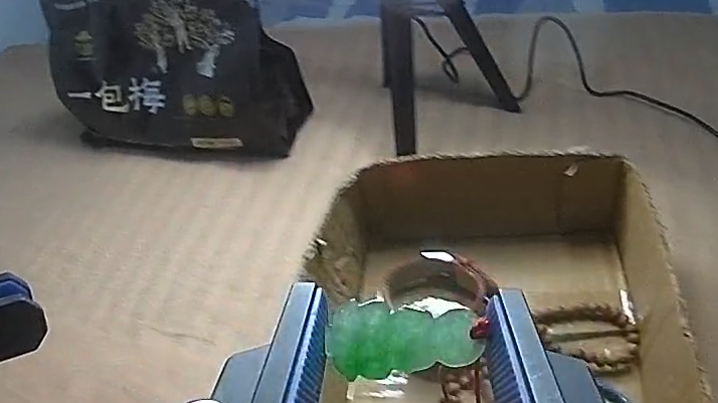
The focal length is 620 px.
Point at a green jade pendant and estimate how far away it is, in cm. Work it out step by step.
Position in the image: (373, 342)
Edge pixels: (403, 306), (405, 372)
Size in pixels = √((405 − 403)² + (372 − 306)²) = 66 px
True size ≈ 1.4 cm
Depth = focal length × true size ÷ size in pixels = 620 × 1.4 ÷ 66 = 13.2 cm
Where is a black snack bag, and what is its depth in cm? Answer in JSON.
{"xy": [155, 64], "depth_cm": 48.8}
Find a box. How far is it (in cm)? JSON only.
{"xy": [563, 228], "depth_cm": 37.4}
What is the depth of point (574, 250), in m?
0.363
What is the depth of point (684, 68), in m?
0.507
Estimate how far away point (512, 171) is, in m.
0.357
